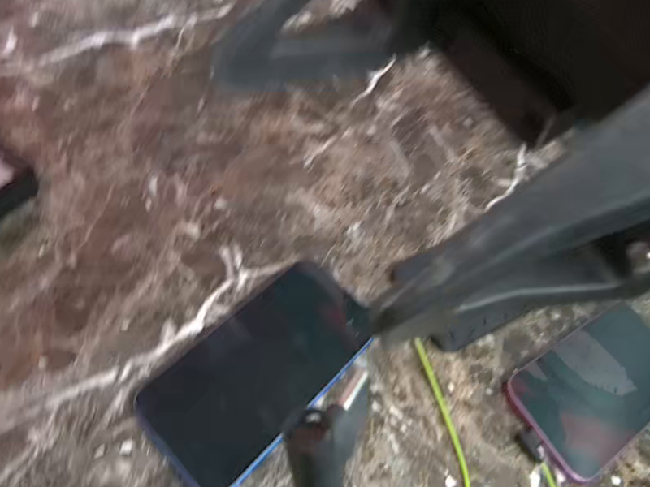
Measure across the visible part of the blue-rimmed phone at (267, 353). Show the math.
True size ~ 14.7 cm
Edges: (166, 460), (336, 282)
Size in pixels = sqrt((336 - 166)**2 + (460 - 282)**2) = 246 px
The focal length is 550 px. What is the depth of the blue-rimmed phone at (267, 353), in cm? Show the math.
Distance from the camera = focal length * true size / size in pixels = 550 * 14.7 / 246 = 32.9 cm
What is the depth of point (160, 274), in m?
0.350
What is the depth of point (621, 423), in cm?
36.3
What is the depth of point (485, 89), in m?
0.160
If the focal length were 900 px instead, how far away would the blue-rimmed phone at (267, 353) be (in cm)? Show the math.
Distance from the camera = focal length * true size / size in pixels = 900 * 14.7 / 246 = 53.8 cm
